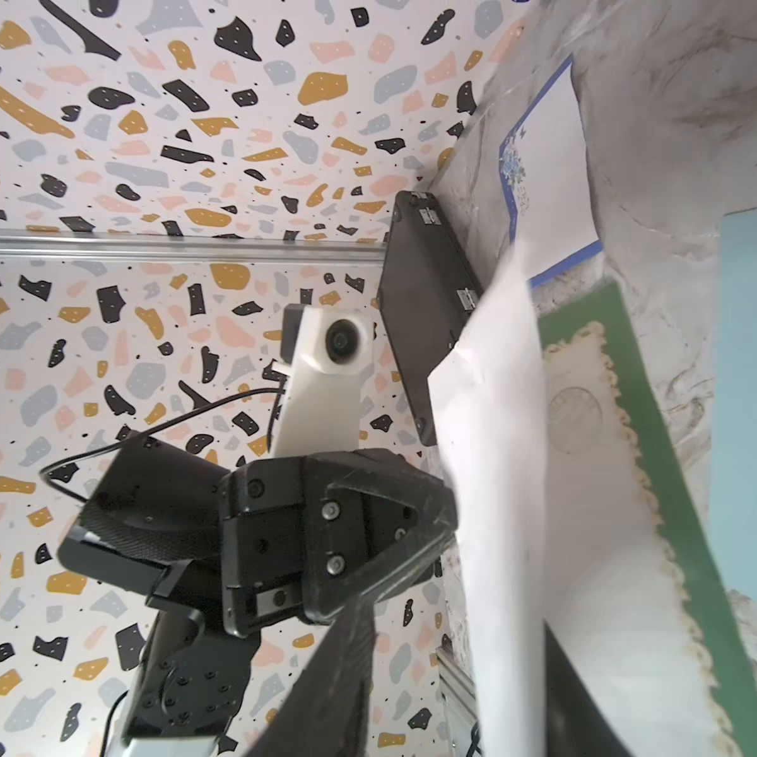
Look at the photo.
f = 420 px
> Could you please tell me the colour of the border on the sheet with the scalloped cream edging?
The border is green.
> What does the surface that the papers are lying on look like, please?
It is a pale, greyish surface with a marble-like pattern.
> how much further forward from fingertips to the letter paper at pixel [598, 458]
Measure in centimetres.
3.9 cm.
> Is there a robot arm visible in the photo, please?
Yes, there is.
